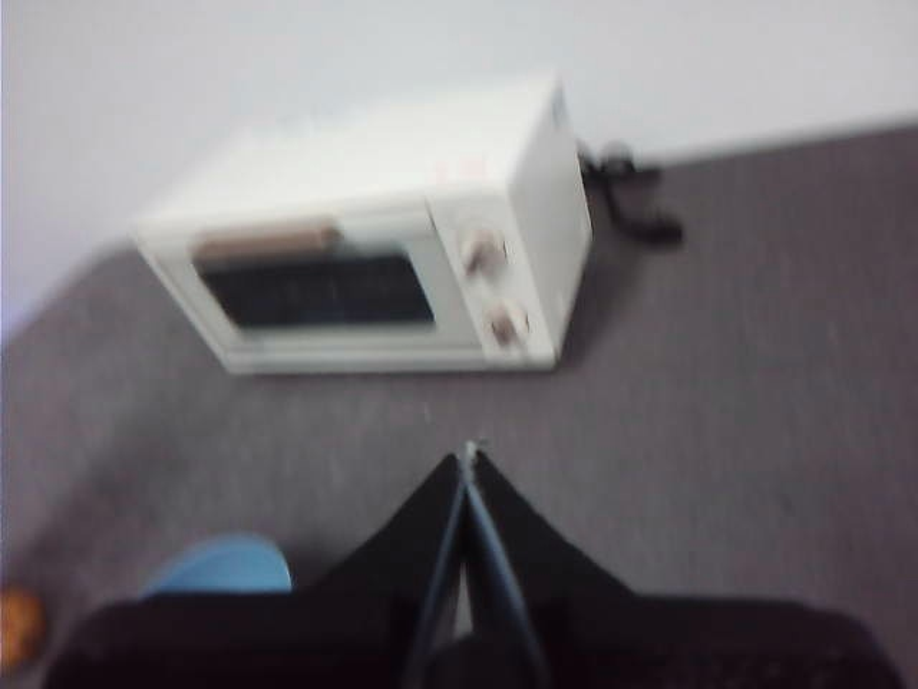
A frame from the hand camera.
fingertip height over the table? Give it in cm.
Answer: About 29.6 cm.
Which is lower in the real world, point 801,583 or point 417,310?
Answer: Point 801,583.
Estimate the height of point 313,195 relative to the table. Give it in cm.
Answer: About 19.8 cm.
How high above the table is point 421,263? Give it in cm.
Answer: About 13.8 cm.
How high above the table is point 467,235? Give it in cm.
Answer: About 16.1 cm.
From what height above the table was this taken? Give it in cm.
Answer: About 39.7 cm.
